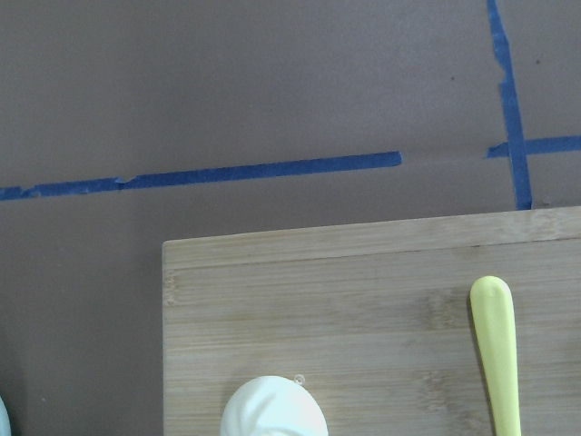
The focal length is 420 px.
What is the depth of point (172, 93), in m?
0.308
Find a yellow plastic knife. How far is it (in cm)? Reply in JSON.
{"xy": [495, 353], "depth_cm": 23.0}
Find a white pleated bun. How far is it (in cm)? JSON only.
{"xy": [272, 410], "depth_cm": 22.0}
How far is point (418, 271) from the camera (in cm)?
24.9
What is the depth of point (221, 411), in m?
0.252
